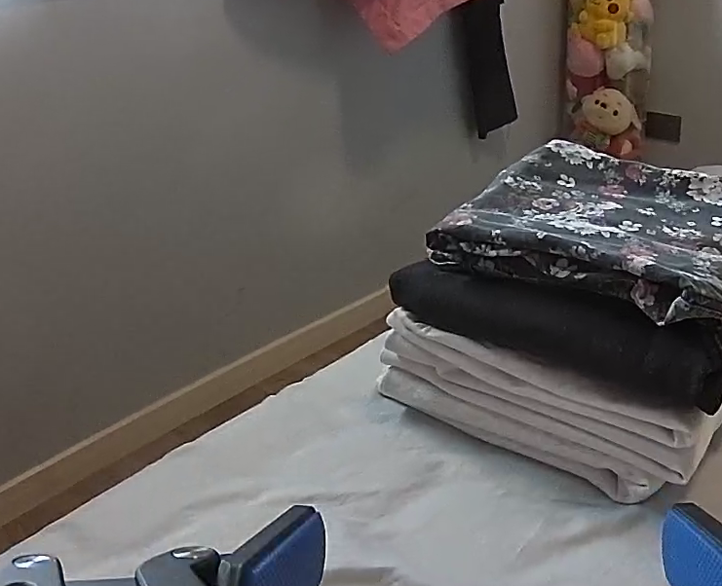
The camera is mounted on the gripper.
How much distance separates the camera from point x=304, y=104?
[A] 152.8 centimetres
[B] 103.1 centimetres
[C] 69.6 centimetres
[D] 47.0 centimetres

[A]

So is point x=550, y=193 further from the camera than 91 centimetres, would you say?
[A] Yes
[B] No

[B]

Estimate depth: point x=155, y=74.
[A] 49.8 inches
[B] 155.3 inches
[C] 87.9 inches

[A]

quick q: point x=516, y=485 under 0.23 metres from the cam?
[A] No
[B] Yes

[A]

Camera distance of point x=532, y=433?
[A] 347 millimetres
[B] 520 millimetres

[B]

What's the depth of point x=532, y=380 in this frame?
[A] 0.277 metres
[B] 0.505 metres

[B]

